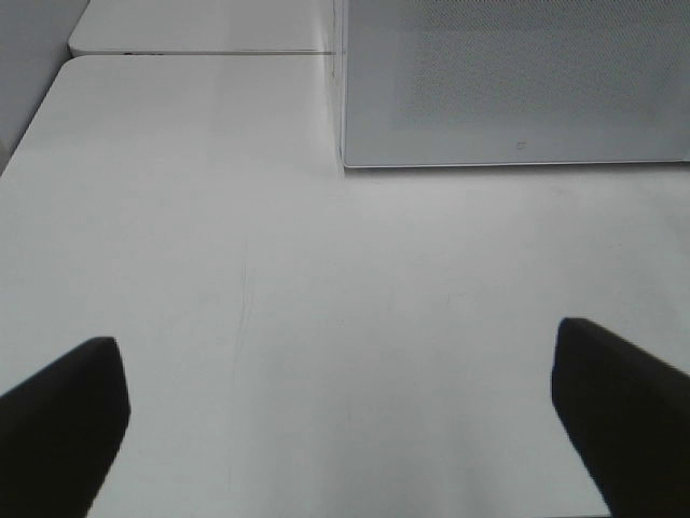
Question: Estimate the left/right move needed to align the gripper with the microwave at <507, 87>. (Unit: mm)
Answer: 148 mm right, roughly.

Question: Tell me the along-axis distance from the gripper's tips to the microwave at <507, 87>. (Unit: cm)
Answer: About 37.5 cm along the axis.

